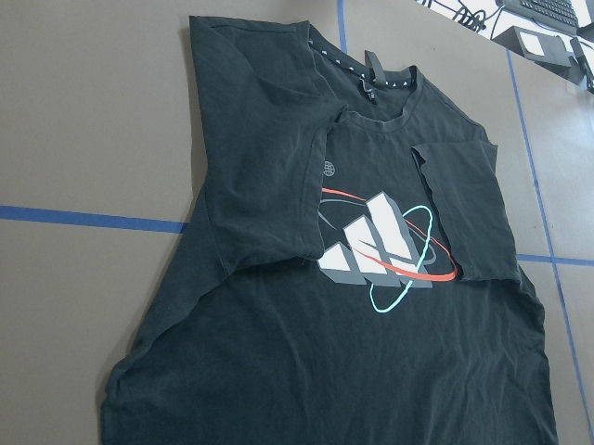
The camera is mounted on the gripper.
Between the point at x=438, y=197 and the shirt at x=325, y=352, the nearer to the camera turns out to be the shirt at x=325, y=352.
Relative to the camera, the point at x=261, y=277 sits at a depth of 40.2 cm.
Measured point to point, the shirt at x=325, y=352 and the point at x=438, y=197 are 27.5 cm apart.
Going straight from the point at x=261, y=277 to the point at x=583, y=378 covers 56.0 cm.
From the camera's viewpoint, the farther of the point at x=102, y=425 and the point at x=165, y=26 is the point at x=165, y=26.
